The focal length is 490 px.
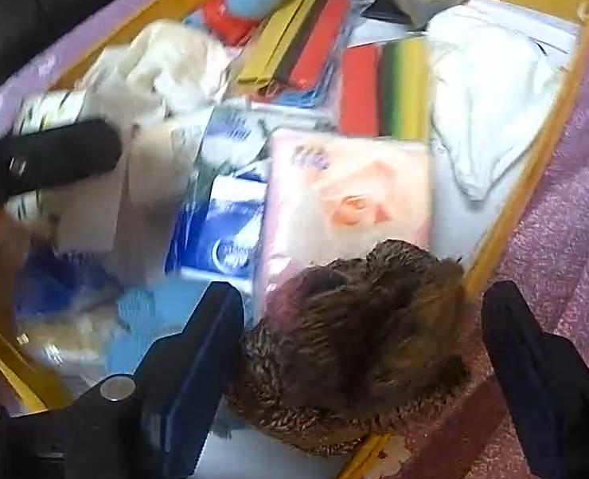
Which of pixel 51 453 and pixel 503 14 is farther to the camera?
pixel 503 14

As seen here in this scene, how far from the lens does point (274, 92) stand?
24.1cm

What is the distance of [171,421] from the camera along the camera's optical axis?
7.6 centimetres

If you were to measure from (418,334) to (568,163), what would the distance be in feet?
0.48

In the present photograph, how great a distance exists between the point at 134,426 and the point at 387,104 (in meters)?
0.18

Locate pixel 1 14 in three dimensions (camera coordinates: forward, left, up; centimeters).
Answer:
(85.1, 65.9, 44.8)

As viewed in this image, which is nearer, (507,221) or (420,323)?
(420,323)

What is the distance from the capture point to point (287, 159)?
0.16m

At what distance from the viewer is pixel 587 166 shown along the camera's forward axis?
7.69 inches

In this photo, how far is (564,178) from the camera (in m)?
0.20

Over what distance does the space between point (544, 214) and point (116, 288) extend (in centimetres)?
18.1

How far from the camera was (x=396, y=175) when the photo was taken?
0.531ft

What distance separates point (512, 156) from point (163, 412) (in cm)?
17.5

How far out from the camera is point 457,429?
0.525 feet

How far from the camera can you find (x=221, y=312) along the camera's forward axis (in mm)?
105

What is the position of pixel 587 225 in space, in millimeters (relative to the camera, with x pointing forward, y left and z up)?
(184, -125, 2)
